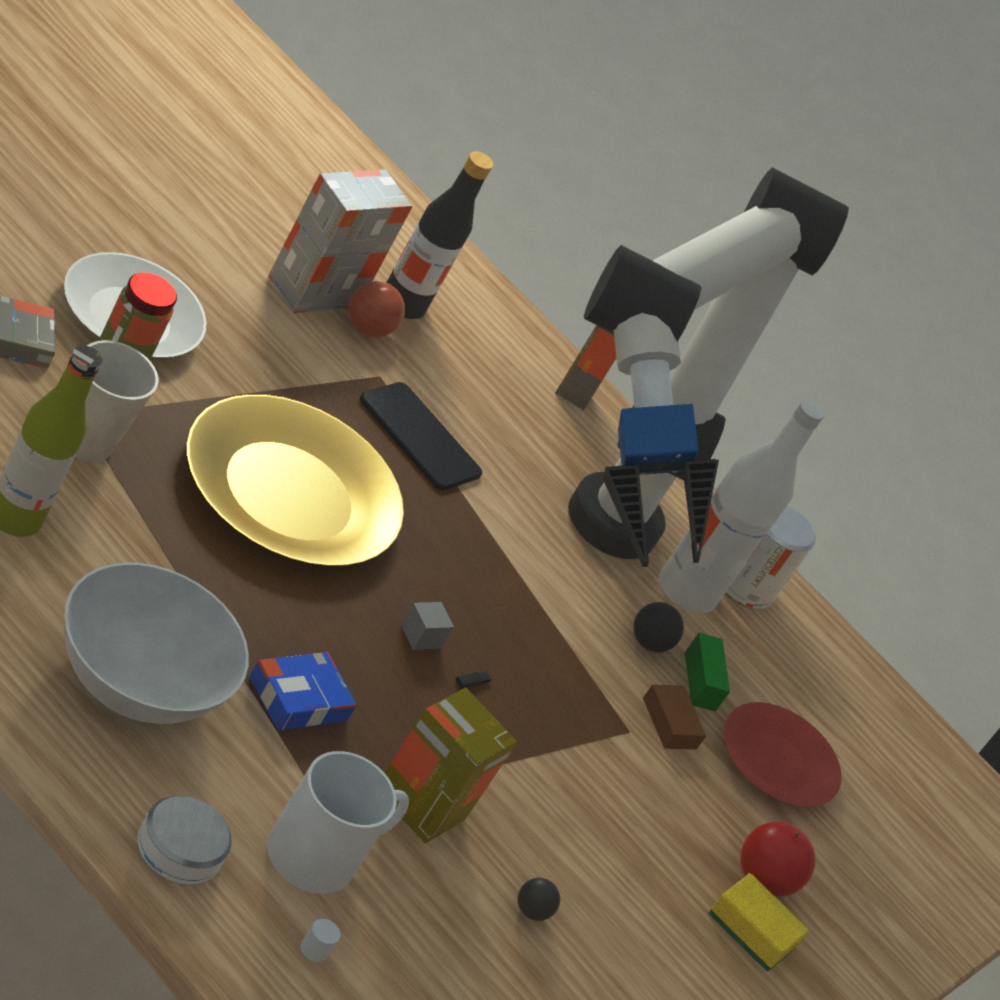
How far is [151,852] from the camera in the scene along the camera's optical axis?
2.669 m

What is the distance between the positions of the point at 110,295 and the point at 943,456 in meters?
2.374

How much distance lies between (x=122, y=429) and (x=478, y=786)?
546 mm

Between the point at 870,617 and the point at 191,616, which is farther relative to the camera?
the point at 870,617

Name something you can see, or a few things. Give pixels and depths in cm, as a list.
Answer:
- ball (376,309): 334.8 cm
- cup (115,398): 295.7 cm

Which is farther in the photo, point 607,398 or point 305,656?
point 607,398

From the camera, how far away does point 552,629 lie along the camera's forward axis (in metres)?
3.166

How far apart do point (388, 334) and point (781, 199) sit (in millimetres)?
536

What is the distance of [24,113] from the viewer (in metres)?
3.411

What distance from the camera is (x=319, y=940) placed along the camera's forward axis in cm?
266.9

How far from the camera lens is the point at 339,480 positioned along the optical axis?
318.1 cm

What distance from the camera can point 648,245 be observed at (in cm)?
531.5

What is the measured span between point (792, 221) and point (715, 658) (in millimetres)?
495

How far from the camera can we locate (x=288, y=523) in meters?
3.095

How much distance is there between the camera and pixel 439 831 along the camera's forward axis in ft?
9.381

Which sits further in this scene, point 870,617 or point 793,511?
point 870,617

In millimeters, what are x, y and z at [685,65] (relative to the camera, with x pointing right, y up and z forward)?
(379, 889, 5844)

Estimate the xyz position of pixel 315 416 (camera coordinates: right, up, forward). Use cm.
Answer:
(-20.8, 9.4, 321.3)
